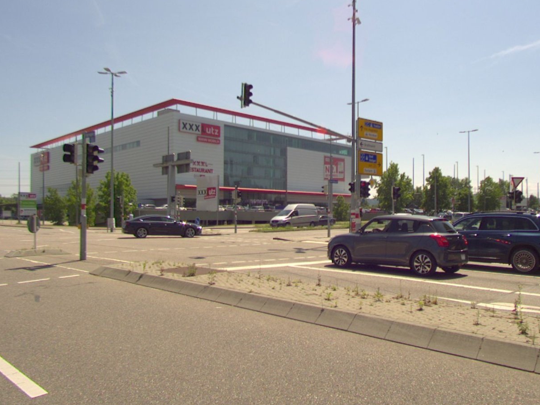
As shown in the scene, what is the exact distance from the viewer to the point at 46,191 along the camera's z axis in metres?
81.4

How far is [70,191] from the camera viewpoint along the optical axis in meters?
73.5

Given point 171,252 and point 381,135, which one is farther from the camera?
point 381,135

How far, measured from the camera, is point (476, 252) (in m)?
12.4

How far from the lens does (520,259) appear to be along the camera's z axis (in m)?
11.7

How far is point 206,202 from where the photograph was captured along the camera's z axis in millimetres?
56397

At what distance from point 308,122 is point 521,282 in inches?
474

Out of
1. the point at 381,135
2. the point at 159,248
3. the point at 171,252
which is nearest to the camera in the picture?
the point at 171,252

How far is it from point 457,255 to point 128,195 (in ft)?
196

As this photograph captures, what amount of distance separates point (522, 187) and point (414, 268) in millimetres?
19333

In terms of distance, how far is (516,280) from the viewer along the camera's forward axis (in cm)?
1009

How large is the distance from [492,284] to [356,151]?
13.3 m

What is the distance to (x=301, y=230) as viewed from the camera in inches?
1468

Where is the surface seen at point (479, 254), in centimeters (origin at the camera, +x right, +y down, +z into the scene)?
(601, 144, 1241)

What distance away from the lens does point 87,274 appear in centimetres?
1005

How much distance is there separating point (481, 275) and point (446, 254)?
1.61m

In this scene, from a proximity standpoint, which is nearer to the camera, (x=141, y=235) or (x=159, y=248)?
(x=159, y=248)

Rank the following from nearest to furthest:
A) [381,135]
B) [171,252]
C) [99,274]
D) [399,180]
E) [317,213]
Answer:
[99,274] → [171,252] → [381,135] → [317,213] → [399,180]

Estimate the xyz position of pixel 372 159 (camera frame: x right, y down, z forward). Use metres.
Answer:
(5.36, -2.18, 22.91)

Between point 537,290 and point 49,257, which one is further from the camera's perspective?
point 49,257

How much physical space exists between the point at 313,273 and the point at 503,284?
167 inches

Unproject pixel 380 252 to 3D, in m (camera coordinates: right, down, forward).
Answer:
(2.83, 1.23, 11.26)

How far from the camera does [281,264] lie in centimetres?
1273
